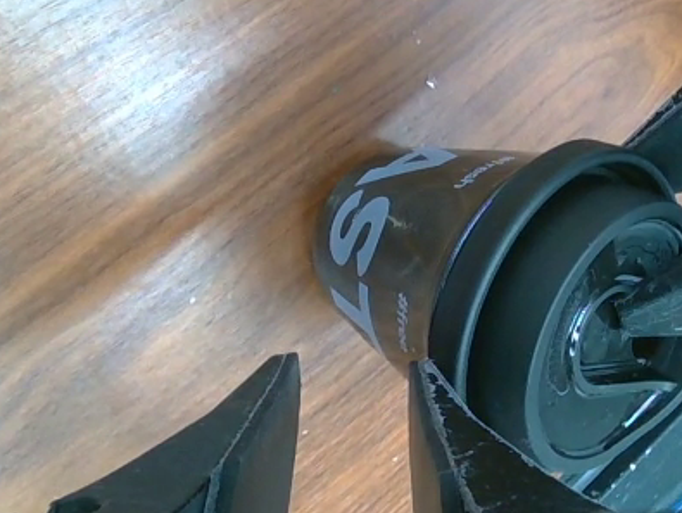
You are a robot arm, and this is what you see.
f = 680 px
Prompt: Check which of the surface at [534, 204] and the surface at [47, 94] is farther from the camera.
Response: The surface at [47, 94].

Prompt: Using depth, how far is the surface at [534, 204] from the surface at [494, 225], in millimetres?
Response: 10 mm.

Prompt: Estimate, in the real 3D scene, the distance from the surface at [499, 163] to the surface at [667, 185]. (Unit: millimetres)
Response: 45 mm.

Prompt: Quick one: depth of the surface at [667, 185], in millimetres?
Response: 169 mm.

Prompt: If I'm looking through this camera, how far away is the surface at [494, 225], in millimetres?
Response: 145 mm.

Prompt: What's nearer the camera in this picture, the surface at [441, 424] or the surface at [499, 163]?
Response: The surface at [441, 424].

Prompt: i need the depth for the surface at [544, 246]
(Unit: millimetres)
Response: 144 mm.

